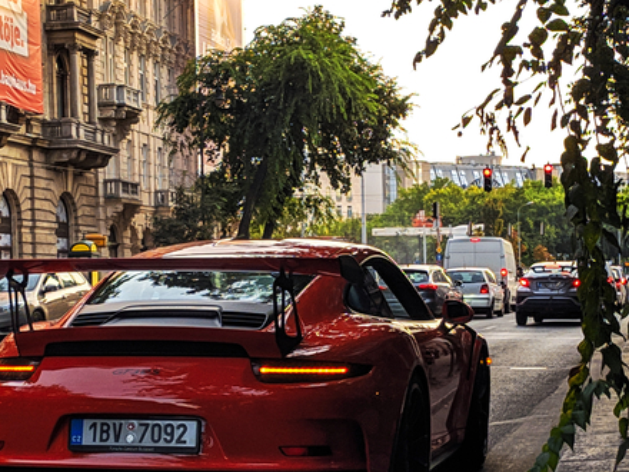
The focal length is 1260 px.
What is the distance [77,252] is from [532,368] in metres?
18.8

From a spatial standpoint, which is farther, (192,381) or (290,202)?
(290,202)

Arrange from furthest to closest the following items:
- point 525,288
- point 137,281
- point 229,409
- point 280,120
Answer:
point 280,120 > point 525,288 > point 137,281 > point 229,409

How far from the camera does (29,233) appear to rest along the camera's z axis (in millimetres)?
45013

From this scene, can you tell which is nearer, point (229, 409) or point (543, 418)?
point (229, 409)

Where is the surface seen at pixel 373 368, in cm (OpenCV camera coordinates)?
(24, 54, 514)

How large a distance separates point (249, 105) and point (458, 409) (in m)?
35.9

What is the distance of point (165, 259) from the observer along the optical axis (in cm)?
528

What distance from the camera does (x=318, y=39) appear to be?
4170 cm

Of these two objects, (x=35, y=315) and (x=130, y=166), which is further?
(x=130, y=166)

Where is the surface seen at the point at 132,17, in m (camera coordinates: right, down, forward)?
(-8.10, -9.68, 56.28)

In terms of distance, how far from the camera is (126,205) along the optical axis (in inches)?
2120

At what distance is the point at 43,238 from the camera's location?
46.0 meters

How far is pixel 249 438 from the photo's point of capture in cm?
484

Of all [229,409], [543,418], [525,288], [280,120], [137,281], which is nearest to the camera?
[229,409]

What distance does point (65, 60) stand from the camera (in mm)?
48614

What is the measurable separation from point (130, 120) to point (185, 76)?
33.7 ft

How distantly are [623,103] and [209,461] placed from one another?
258 centimetres

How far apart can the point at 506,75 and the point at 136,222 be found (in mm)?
50804

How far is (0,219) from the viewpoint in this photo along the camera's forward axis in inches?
1713

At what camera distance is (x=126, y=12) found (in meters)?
55.7

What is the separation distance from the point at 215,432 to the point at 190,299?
36.4 inches

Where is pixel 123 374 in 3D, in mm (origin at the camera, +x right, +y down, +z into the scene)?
(-755, 546, 4983)
